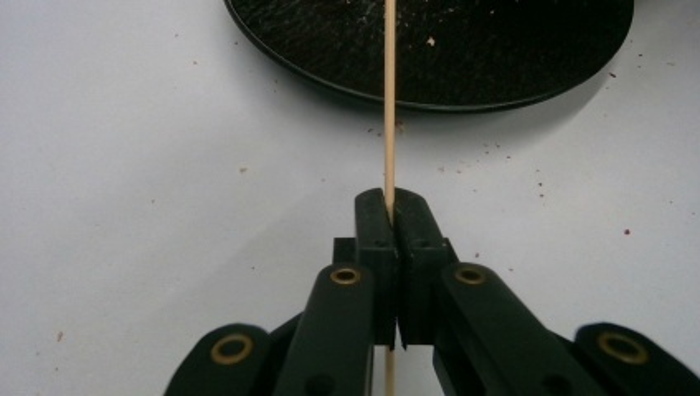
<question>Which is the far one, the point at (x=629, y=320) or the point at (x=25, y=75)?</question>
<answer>point at (x=25, y=75)</answer>
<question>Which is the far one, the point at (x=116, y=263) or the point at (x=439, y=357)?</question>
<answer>point at (x=116, y=263)</answer>
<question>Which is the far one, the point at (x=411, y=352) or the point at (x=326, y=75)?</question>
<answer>point at (x=326, y=75)</answer>
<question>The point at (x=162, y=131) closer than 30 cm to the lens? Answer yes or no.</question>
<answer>Yes.</answer>
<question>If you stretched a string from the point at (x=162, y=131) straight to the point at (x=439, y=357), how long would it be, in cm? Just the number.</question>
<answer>14.7</answer>
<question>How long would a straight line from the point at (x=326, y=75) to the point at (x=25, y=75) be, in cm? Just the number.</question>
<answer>14.9</answer>
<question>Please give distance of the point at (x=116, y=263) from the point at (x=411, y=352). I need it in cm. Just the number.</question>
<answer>11.1</answer>
